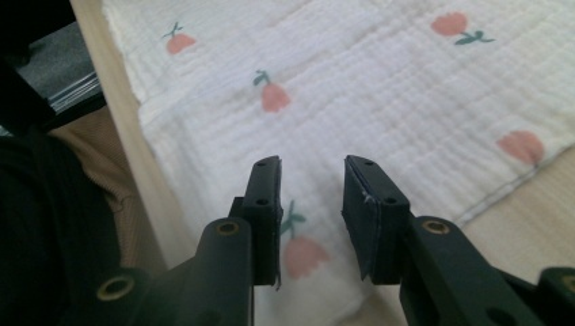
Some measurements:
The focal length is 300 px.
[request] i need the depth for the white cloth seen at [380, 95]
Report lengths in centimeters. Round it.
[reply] 14cm
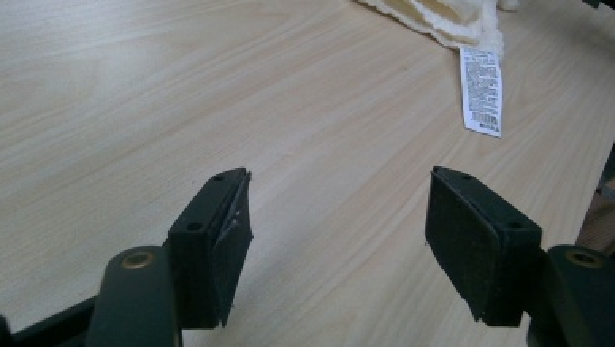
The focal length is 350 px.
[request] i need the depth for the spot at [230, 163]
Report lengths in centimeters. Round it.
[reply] 17cm
